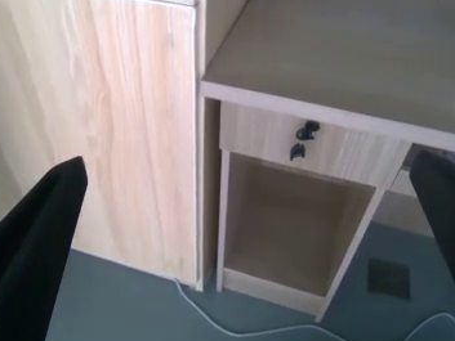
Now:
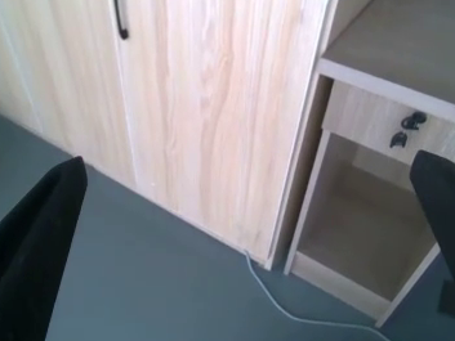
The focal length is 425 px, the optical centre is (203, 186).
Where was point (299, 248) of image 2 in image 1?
[226, 265]
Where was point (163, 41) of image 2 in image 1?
[29, 84]
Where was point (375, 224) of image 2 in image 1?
[295, 221]
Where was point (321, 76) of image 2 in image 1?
[207, 99]
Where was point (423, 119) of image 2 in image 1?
[316, 127]
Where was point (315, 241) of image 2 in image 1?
[239, 254]
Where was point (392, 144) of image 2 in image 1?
[292, 156]
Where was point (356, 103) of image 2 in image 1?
[248, 121]
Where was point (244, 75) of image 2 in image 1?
[126, 108]
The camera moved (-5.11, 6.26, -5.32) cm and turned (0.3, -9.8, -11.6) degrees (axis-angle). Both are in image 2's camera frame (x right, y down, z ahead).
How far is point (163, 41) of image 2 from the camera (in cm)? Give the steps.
Match in image 1: (29, 84)
Lens distortion: small
Without the rotation = (29, 84) rotated by (-0.3, 9.8, 11.6) degrees = (131, 67)
Parallax in x = 131 - 163 = -32 px
Pixels from centre = 131 - 203 = -72 px
Depth = (focal length * move right - pixels from centre * move ahead) / parallax = (425 * (-5.11) - (-72) * (-5.32)) / (-32) = (-2171.75 - 383.04) / (-32) = -2554.79 / (-32) = 79.8 cm
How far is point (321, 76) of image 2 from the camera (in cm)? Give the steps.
Match in image 1: (207, 99)
Lens distortion: small
Without the rotation = (207, 99) rotated by (-0.3, 9.8, 11.6) degrees = (298, 110)
Parallax in y = 110 - 76 = 34 px
Pixels from centre = 110 - 186 = -76 px
Depth = (focal length * move down - pixels from centre * move ahead) / parallax = (425 * 6.26 - (-76) * (-5.32)) / 34 = (2660.5 - 404.32) / 34 = 2256.18 / 34 = 66.4 cm
